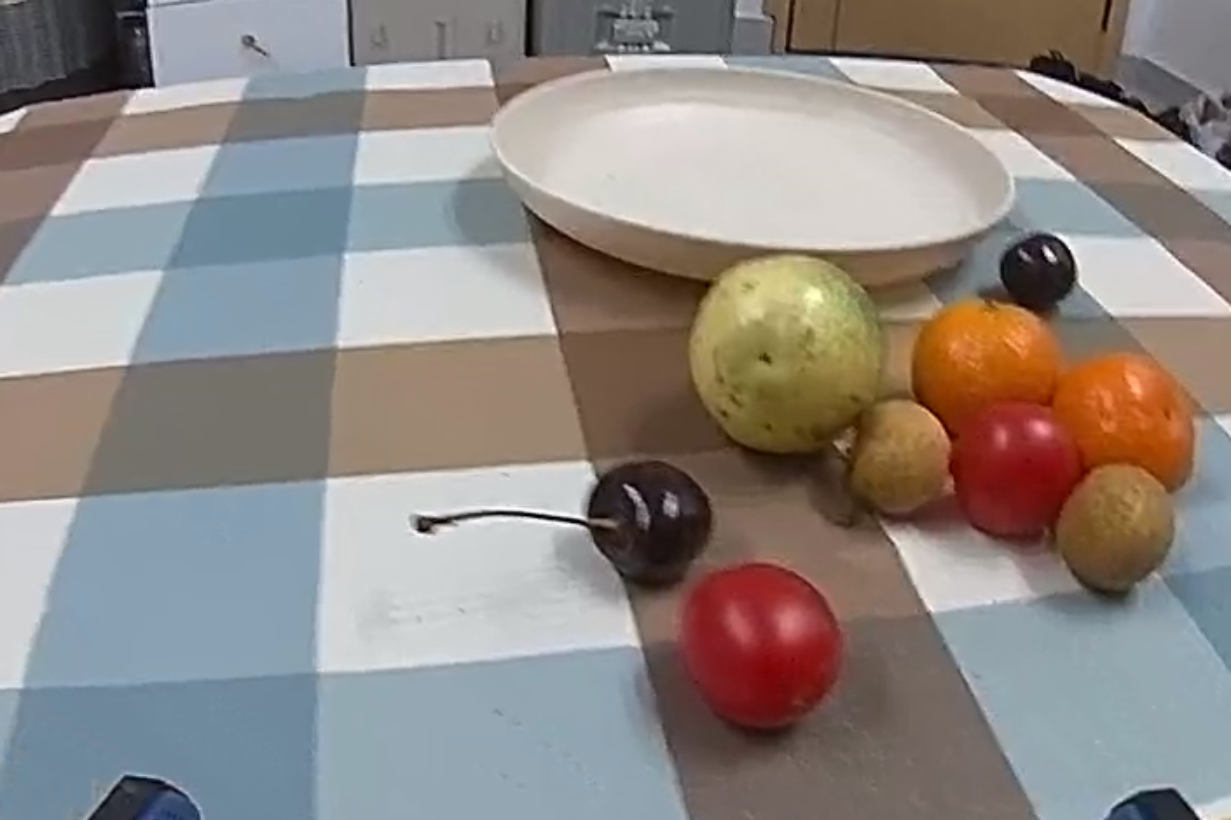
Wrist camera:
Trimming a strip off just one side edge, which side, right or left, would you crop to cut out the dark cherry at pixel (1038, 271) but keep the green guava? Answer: right
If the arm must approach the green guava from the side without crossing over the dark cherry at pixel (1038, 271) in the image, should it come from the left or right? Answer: left
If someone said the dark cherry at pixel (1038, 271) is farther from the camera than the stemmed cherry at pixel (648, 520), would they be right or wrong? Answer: right
